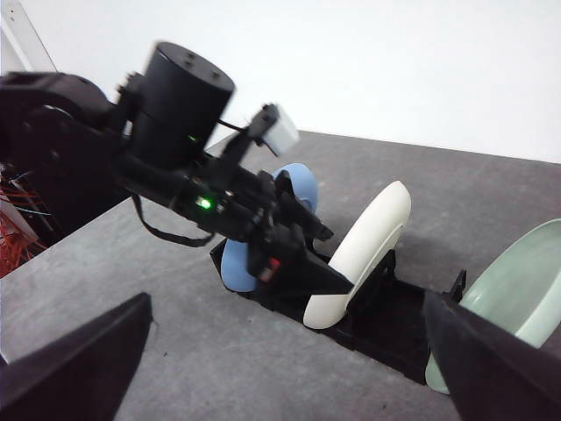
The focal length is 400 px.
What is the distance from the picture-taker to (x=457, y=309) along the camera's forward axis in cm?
10.9

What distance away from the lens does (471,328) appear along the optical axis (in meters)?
0.096

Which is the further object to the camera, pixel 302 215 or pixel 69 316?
pixel 69 316

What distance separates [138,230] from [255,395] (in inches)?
19.36

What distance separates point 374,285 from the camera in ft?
1.624

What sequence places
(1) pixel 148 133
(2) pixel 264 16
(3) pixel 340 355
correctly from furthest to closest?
(2) pixel 264 16, (3) pixel 340 355, (1) pixel 148 133

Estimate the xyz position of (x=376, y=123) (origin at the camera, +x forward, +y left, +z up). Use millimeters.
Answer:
(875, -195, 190)

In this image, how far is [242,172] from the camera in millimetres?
346

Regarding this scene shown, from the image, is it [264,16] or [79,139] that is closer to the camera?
[79,139]

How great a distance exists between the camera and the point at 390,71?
784 millimetres

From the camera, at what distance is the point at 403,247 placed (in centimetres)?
60.3

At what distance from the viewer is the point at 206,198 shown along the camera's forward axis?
1.054 ft

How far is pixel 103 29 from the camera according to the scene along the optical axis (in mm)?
1378

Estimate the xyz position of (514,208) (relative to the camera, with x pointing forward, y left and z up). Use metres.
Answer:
(0.613, -0.349, 0.002)

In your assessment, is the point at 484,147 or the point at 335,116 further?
the point at 335,116

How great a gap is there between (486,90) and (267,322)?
535 millimetres

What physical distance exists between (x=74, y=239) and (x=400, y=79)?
759mm

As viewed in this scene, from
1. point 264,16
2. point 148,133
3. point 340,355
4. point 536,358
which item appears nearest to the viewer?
point 536,358

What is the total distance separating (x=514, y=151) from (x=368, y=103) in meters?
0.300

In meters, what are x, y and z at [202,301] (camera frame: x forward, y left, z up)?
(0.614, 0.133, -0.142)

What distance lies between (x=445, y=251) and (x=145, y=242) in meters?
0.553

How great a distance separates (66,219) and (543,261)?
177.6 cm

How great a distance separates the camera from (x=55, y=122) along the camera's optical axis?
0.286m
